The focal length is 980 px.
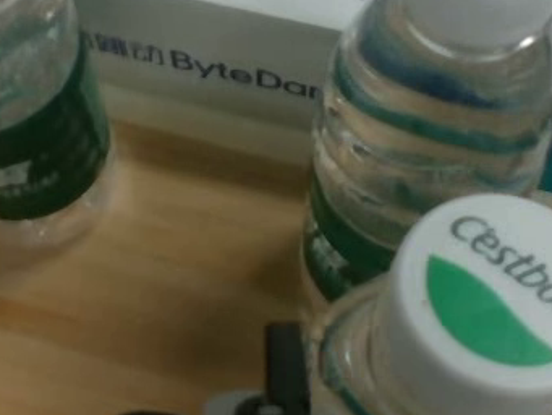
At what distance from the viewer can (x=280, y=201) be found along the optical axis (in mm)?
366

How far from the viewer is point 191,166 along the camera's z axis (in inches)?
14.63

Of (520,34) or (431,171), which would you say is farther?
(431,171)

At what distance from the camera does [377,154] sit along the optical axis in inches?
9.05

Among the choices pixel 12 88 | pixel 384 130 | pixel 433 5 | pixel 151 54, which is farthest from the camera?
pixel 151 54

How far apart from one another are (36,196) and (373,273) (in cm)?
11.3

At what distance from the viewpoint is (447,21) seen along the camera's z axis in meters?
0.187

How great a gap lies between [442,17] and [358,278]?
11.3 centimetres

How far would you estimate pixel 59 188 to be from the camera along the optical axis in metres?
0.316

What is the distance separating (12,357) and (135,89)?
0.109 metres

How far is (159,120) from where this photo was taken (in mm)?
376

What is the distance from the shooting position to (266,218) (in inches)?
14.32

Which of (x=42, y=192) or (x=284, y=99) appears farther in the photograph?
(x=284, y=99)

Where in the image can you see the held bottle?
(479, 328)

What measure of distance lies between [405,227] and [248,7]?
101mm

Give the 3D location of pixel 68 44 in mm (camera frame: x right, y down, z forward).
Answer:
(-57, -45, 270)

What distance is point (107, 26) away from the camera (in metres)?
0.339

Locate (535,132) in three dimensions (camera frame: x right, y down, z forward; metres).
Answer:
(0.058, -0.017, 0.222)
